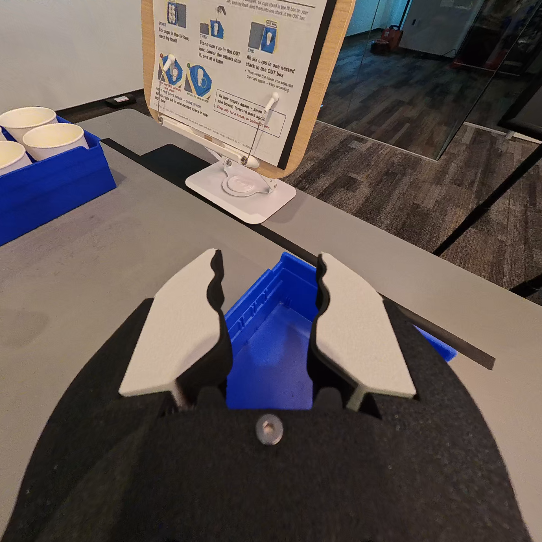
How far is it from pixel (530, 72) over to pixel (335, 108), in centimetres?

372.3 centimetres

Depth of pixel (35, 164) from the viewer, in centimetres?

36.3 centimetres

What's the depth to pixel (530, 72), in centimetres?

369.4 centimetres

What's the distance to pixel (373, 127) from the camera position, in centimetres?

256.3 centimetres

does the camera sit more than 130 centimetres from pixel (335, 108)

yep

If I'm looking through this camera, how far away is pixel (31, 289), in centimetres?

34.7 centimetres

